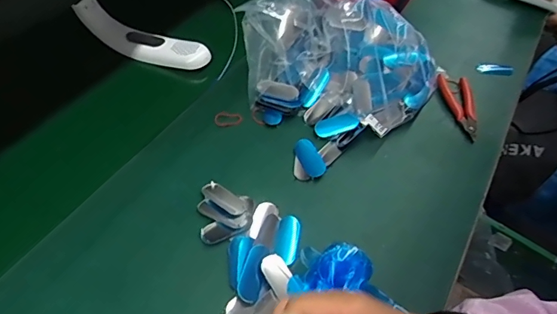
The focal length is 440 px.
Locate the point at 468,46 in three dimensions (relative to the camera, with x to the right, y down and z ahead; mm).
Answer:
(313, -182, 717)

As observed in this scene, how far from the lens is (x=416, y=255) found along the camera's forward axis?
1.634 ft

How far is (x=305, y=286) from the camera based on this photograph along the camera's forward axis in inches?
17.27

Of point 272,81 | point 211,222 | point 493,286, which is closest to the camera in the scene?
point 211,222

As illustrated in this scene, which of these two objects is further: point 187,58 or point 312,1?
point 187,58

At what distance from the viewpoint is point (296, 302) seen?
289 mm

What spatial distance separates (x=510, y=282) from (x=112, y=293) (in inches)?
24.49

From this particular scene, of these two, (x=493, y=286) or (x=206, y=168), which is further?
(x=493, y=286)

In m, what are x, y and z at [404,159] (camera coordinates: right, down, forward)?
(0.166, 0.003, 0.574)

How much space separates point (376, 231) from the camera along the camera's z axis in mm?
514

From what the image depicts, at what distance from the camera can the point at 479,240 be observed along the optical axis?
66.7 centimetres

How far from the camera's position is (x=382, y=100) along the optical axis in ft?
1.888

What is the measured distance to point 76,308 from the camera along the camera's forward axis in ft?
1.388

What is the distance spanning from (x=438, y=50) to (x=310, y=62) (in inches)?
9.89

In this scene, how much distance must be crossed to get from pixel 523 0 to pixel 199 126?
662 mm

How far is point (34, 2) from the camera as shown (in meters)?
1.208

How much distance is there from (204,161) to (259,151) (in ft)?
0.229

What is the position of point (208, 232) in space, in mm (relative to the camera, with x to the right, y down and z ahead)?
(-76, 81, 475)

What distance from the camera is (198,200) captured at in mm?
505

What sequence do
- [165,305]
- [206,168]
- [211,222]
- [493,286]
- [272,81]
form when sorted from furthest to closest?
[493,286], [272,81], [206,168], [211,222], [165,305]

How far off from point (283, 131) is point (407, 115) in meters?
0.171

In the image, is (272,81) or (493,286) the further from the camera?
(493,286)

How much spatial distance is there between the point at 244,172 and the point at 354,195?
0.449ft
